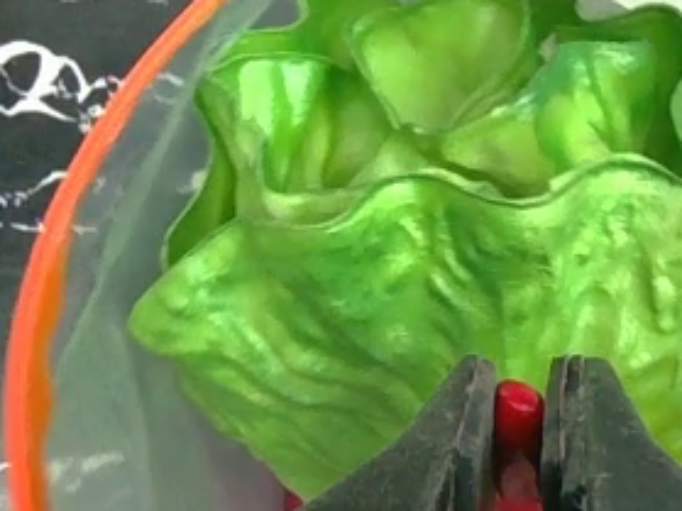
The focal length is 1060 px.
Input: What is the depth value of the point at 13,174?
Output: 38.7 cm.
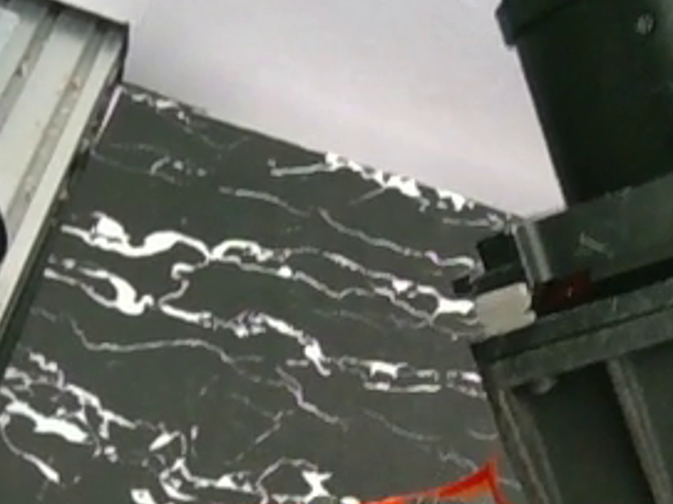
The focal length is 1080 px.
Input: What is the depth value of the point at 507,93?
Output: 69.2 cm.
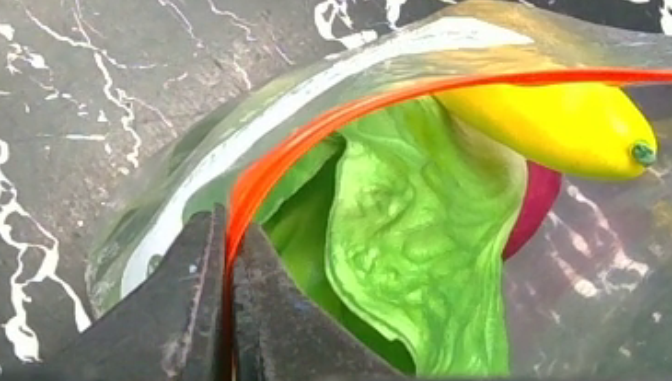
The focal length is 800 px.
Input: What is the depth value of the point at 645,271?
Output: 43.1 cm.
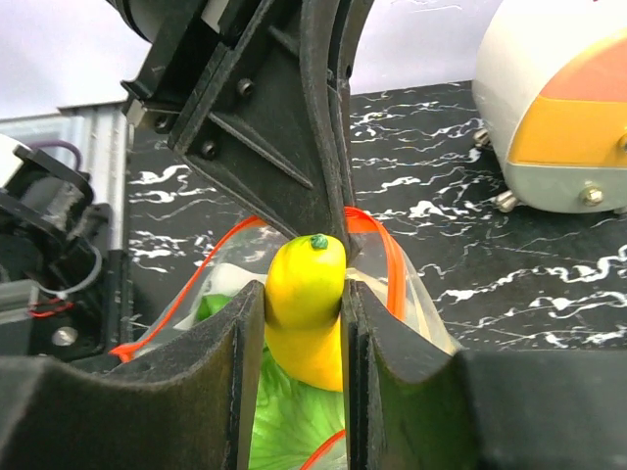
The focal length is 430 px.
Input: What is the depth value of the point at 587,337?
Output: 42.6 cm.
